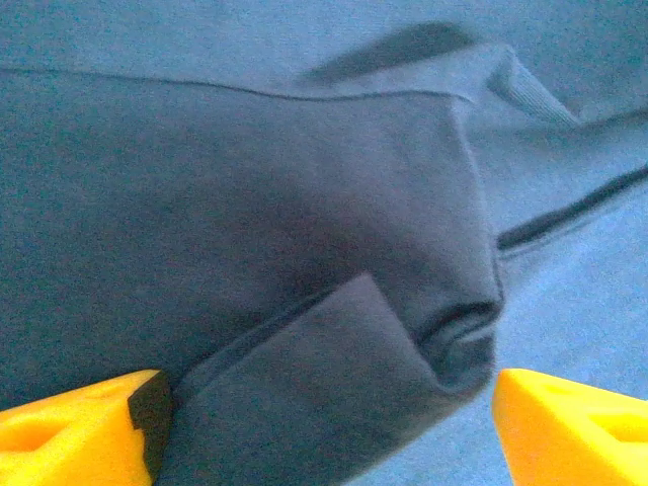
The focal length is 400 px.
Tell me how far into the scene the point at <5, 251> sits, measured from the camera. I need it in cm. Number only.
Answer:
7.6
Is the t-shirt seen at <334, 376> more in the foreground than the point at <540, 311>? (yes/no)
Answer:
yes
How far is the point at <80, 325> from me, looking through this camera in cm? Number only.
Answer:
8.2
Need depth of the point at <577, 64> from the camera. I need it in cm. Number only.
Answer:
13.3
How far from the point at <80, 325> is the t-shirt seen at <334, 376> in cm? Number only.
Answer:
5.5
